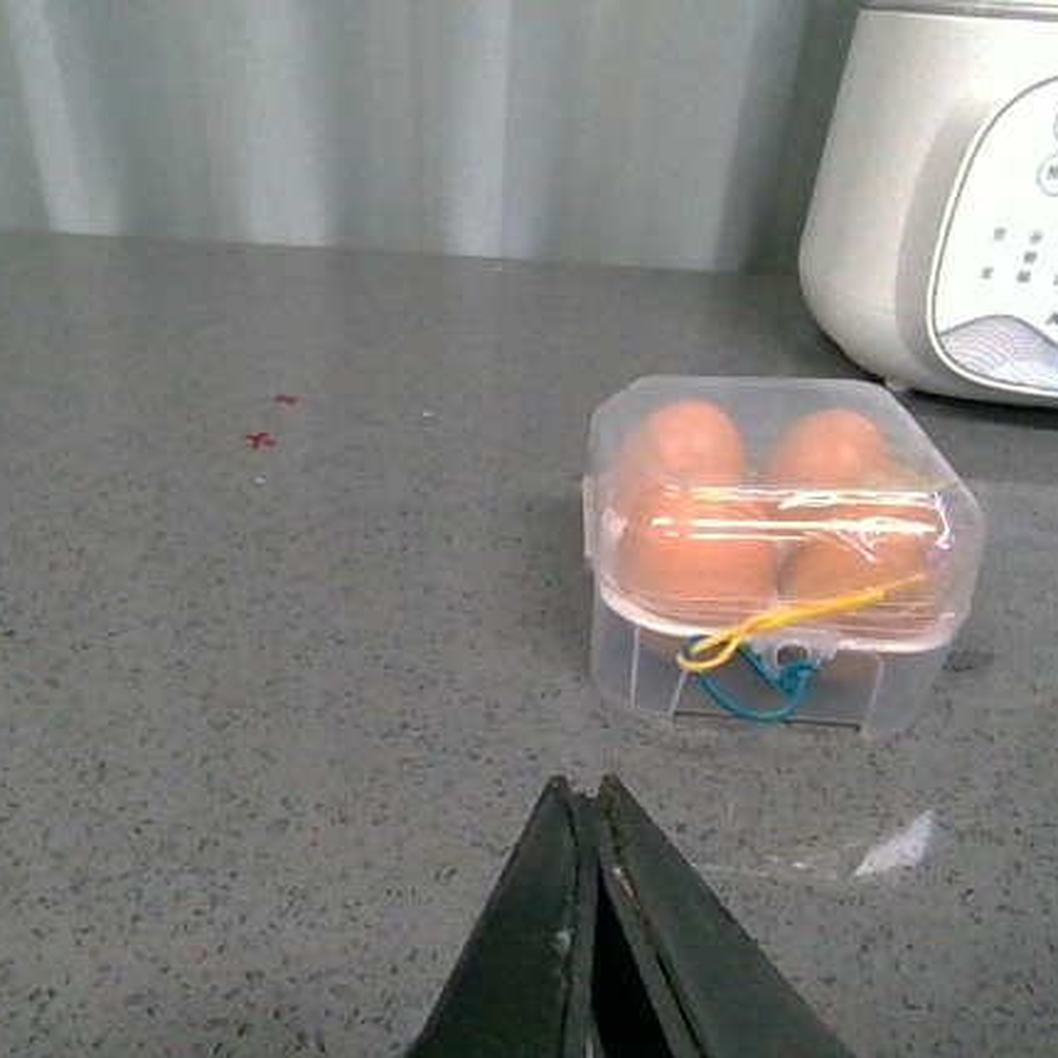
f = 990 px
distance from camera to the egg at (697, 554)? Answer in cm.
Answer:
24.8 cm.
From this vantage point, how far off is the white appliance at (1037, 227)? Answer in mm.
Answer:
415 mm.
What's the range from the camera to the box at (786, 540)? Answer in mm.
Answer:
247 mm.
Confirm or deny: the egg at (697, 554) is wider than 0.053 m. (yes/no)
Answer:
No.
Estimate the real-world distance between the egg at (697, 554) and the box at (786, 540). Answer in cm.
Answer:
2.3 cm.
